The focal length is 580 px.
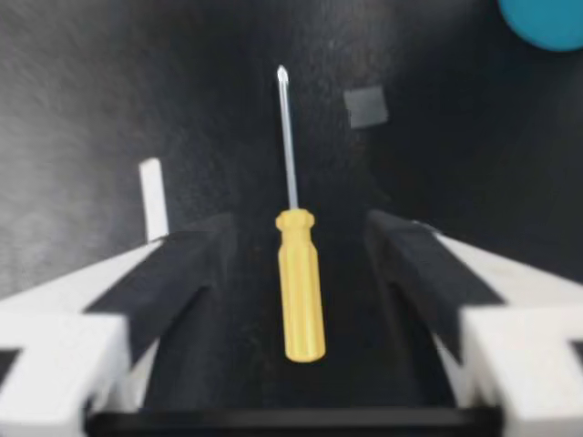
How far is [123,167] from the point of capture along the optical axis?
11.32 inches

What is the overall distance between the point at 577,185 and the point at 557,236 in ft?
0.09

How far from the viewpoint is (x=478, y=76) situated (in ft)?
0.97

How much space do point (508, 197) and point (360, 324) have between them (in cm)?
9.7

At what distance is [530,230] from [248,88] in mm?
156

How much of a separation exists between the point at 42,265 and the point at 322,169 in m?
0.14

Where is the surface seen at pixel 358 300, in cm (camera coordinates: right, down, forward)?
(3.3, 3.5, 27.8)

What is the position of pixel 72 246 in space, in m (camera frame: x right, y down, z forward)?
(-0.105, 0.009, 0.282)

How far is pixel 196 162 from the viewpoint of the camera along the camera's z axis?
0.29m

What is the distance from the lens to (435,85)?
0.962 ft

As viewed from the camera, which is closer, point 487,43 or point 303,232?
point 303,232

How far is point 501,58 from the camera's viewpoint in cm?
29.6

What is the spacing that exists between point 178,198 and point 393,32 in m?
0.14

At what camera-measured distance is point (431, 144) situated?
0.948ft

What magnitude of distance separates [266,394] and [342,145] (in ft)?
0.41

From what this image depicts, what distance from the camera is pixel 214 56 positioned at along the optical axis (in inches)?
11.60

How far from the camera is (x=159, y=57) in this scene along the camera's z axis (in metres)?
0.29

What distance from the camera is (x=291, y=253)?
0.857ft

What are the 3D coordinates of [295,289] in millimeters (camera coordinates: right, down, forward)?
(3, 28, 258)
